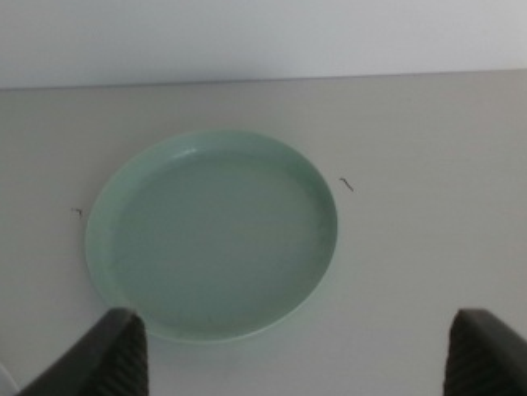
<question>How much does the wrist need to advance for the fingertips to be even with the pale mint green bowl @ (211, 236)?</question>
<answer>394mm.</answer>
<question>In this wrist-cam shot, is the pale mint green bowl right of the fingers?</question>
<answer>No.</answer>
